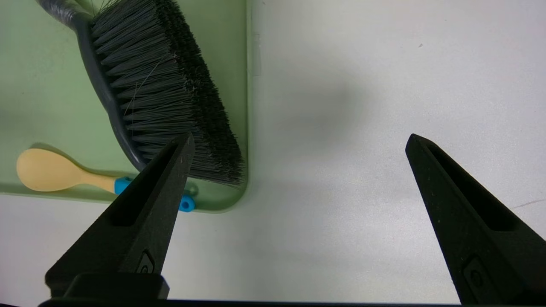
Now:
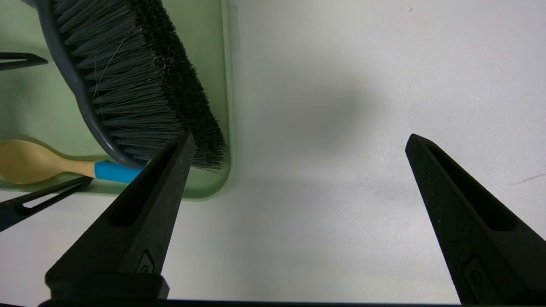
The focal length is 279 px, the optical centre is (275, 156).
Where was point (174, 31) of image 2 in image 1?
[199, 54]
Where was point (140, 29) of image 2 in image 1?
[174, 55]
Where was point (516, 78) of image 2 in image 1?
[516, 109]
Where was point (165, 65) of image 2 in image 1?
[194, 88]
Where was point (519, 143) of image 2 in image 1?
[518, 169]
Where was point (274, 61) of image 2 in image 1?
[292, 84]
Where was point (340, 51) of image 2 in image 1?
[354, 78]
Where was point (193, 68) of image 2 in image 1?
[215, 88]
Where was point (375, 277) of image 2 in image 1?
[381, 291]
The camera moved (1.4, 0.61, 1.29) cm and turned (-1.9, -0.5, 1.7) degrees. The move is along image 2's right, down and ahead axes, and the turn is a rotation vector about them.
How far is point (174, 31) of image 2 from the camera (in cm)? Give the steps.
In image 1: (199, 54)
Lens distortion: small
With the camera's turn undone = (199, 54) rotated by (1.9, 0.5, -1.7) degrees = (198, 46)
Parallax in x = 198 − 174 = 24 px
Pixels from centre = 198 − 275 = -77 px
Depth = (focal length × move right − pixels from centre × move ahead) / parallax = (279 × 1.4 − (-77) × 1.29) / 24 = (390.6 − (-99.33)) / 24 = 489.93 / 24 = 20.4 cm
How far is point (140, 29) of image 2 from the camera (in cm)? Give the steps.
In image 1: (174, 55)
Lens distortion: small
With the camera's turn undone = (174, 55) rotated by (1.9, 0.5, -1.7) degrees = (172, 48)
Parallax in x = 172 − 140 = 32 px
Pixels from centre = 172 − 275 = -103 px
Depth = (focal length × move right − pixels from centre × move ahead) / parallax = (279 × 1.4 − (-103) × 1.29) / 32 = (390.6 − (-132.87)) / 32 = 523.47 / 32 = 16.4 cm
